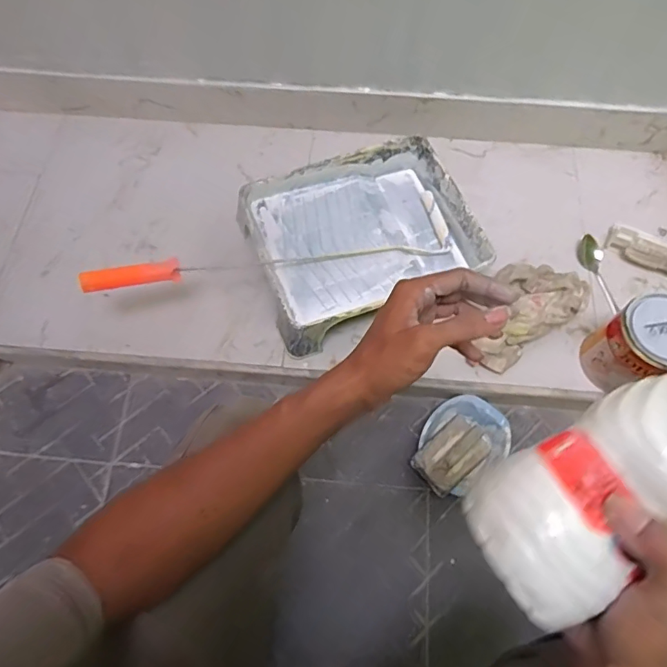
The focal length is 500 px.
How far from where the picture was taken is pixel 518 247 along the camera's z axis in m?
0.86

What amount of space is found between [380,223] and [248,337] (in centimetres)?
29.5

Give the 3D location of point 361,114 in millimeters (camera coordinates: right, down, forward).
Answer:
(52, -406, 926)

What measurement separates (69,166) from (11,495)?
1.925 ft

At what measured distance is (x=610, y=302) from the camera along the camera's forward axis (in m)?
0.83

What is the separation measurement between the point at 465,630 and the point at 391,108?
0.87m

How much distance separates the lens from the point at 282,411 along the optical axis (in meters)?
0.38

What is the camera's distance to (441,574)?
73.1cm

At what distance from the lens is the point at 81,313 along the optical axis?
81.8 cm

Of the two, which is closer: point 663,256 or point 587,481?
point 587,481

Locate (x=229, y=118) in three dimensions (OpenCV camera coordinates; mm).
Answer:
(-200, -414, 959)

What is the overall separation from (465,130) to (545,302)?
393 mm

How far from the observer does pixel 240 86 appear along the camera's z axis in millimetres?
906

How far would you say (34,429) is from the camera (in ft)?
2.64

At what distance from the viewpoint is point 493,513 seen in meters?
0.29

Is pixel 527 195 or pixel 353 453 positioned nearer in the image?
pixel 353 453

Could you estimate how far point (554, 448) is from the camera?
29.2 centimetres

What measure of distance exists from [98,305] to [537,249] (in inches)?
29.40

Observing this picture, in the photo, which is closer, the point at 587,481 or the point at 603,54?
the point at 587,481

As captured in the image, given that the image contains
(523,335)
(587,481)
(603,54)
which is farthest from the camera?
(603,54)

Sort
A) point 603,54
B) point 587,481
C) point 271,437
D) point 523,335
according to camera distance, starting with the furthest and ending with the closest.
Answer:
point 603,54 → point 523,335 → point 271,437 → point 587,481

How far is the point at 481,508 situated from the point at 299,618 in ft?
1.70

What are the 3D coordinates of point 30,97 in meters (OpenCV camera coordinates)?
(-0.582, -0.455, 0.958)
